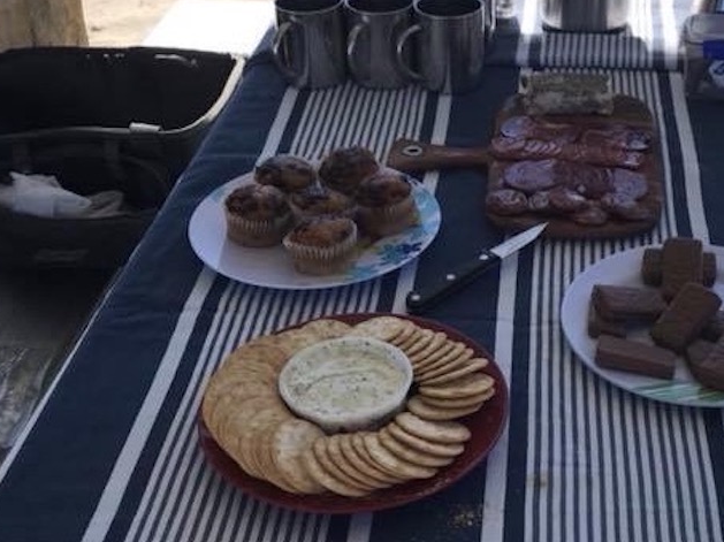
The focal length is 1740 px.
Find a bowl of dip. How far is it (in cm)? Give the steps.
Pixel: (347, 383)
Opposite edges: (277, 388), (412, 378)
Apparent size = √((412 − 277)² + (388 − 378)²) = 135 px
True size ≈ 11.5 cm
Distance = focal length × true size / apparent size = 1740 × 11.5 / 135 = 148.2 cm
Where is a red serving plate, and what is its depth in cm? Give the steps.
Pixel: (396, 494)
Opposite edges: (237, 487), (509, 406)
Apparent size = √((509 − 237)² + (487 − 406)²) = 284 px
True size ≈ 23.3 cm
Distance = focal length × true size / apparent size = 1740 × 23.3 / 284 = 142.8 cm
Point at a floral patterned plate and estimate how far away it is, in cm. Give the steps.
Pixel: (277, 258)
Opposite edges: (192, 246), (432, 239)
Apparent size = √((432 − 192)² + (246 − 239)²) = 240 px
True size ≈ 23.8 cm
Distance = focal length × true size / apparent size = 1740 × 23.8 / 240 = 172.6 cm
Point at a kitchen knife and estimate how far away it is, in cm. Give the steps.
Pixel: (472, 269)
Opposite edges: (408, 307), (545, 224)
Apparent size = √((545 − 408)² + (307 − 224)²) = 160 px
True size ≈ 15.6 cm
Distance = focal length × true size / apparent size = 1740 × 15.6 / 160 = 169.7 cm
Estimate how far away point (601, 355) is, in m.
1.548
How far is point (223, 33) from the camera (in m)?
2.859
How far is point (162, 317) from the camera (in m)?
1.659
